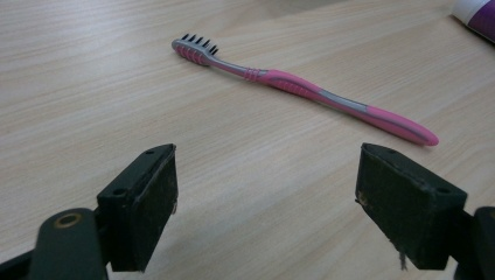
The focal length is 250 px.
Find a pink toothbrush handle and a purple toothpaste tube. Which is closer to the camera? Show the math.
Pink toothbrush handle: at (394, 124), depth ~ 16.1 cm
Purple toothpaste tube: at (480, 16), depth ~ 23.4 cm
Compare the depths: 16.1 < 23.4
Answer: pink toothbrush handle
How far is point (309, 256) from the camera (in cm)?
12.2
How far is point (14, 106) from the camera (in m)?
0.144
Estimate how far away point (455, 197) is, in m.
0.063
